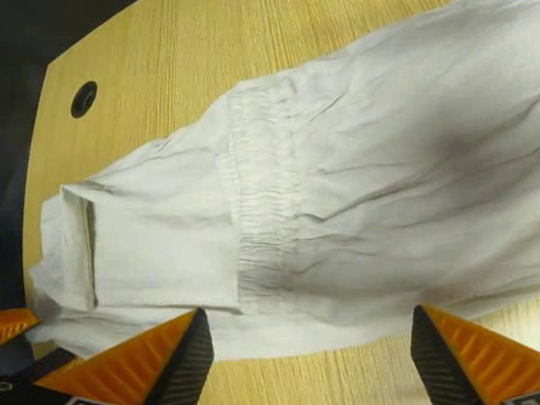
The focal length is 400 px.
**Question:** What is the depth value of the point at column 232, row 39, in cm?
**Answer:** About 36.5 centimetres.

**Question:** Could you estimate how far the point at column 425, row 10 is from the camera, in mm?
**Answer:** I'd say 260 millimetres.

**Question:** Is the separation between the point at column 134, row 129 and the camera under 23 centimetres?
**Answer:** Nope

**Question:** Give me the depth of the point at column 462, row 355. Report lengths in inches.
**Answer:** Close to 4.1 inches.

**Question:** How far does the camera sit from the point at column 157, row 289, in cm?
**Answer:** Roughly 32.0 centimetres.

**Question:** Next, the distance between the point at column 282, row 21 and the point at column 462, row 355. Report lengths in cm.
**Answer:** Roughly 34.9 centimetres in a straight line.

